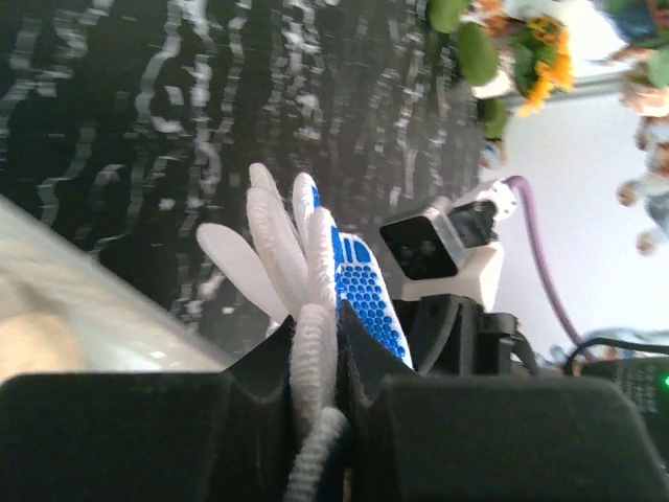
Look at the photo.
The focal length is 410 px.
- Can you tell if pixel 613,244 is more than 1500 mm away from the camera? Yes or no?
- No.
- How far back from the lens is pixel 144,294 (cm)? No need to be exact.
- 25 cm.
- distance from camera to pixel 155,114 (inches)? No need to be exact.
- 10 in.
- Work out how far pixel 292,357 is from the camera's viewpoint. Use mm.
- 89 mm.
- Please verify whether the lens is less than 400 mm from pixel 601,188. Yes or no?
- No.
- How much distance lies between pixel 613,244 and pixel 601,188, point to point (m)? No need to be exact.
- 0.11 m.
